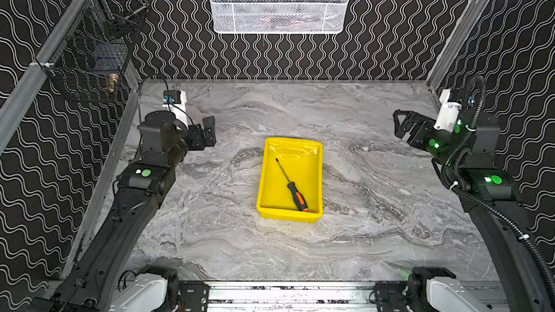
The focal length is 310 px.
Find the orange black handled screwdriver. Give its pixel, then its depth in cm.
(299, 199), 89.5 cm
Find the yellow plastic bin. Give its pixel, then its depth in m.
(302, 161), 1.007 m
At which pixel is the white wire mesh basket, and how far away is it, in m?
(291, 7), 0.616 m
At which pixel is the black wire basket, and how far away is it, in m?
(89, 62), 0.954 m
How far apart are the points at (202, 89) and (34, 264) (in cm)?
71.5
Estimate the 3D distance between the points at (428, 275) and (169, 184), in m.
0.566
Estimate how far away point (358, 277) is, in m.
0.798
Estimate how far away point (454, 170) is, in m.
0.543
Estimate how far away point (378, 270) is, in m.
0.808
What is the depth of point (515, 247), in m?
0.445
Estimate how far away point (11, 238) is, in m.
0.655
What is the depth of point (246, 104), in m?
1.157
